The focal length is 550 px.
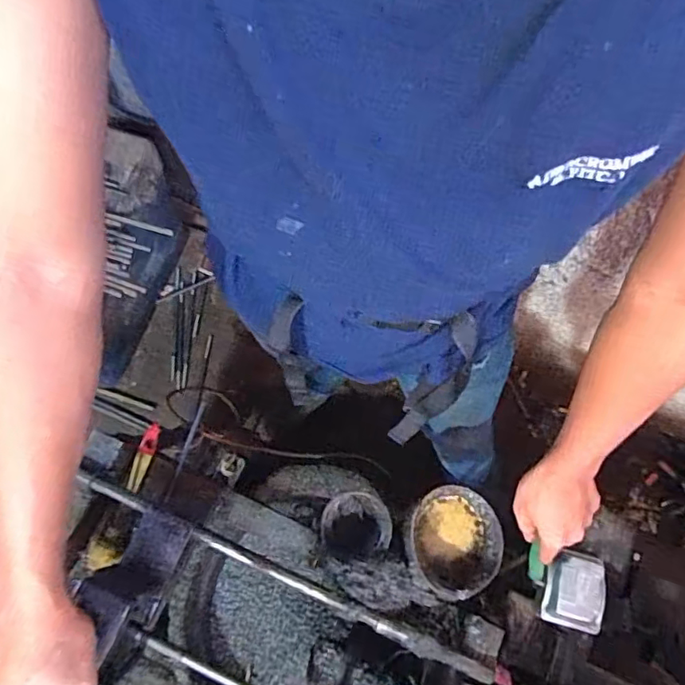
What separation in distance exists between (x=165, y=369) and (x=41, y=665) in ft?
3.444

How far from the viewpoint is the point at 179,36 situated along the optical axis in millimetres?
230

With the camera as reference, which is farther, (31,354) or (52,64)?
(31,354)

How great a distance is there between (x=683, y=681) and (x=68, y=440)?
1184 mm

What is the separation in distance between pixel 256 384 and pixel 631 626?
3.168 ft

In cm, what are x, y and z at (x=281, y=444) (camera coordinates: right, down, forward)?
(-14.7, 24.6, 133.2)

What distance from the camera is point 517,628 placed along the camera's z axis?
0.691m

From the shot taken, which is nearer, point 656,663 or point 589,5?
point 589,5

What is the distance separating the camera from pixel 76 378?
35.1 centimetres

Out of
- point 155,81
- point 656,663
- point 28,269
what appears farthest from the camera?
point 656,663

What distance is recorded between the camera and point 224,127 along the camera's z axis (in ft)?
0.927

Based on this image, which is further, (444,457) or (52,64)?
(444,457)

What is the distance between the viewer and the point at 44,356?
33.2 centimetres

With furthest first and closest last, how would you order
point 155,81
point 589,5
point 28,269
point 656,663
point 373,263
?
point 656,663, point 373,263, point 28,269, point 155,81, point 589,5

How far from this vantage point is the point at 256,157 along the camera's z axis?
30.0 cm

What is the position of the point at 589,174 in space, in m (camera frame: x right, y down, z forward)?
(0.116, -0.079, 0.261)

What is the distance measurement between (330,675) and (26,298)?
1.959ft

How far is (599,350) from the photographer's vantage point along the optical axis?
1.499 ft

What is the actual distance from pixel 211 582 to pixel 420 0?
1150mm

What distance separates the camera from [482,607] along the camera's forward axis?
69.1 centimetres

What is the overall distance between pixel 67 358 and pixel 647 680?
118.3 centimetres

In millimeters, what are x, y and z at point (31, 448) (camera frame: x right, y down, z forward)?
(-196, 67, 349)

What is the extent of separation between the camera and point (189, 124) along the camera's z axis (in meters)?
0.300
